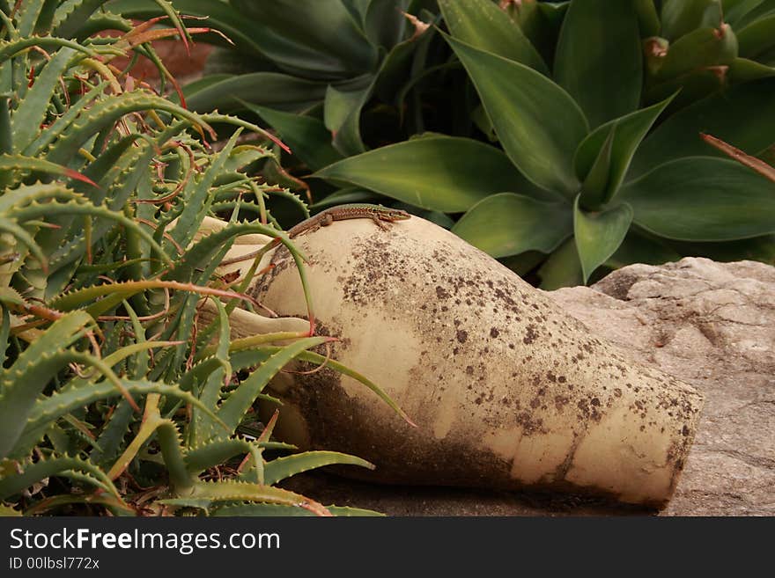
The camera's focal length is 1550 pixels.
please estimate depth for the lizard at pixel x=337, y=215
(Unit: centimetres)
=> 141.4
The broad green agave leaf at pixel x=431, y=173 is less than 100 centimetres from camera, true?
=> No
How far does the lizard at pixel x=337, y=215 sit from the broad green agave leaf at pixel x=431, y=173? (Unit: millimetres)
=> 785
